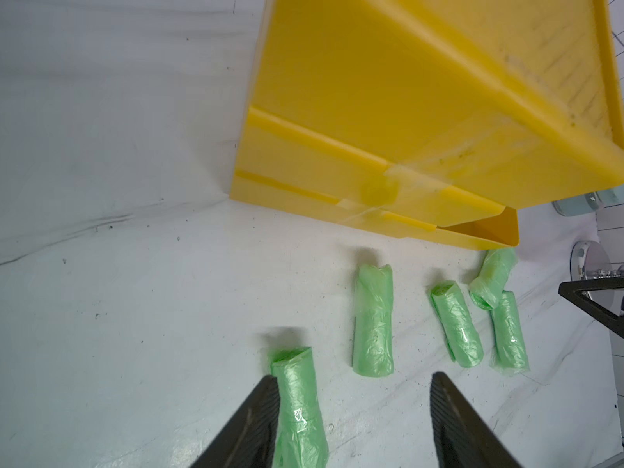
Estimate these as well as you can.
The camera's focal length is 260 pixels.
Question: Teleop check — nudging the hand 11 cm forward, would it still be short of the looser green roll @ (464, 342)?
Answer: yes

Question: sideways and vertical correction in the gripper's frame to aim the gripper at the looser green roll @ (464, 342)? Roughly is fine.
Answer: right by 15 cm, down by 18 cm

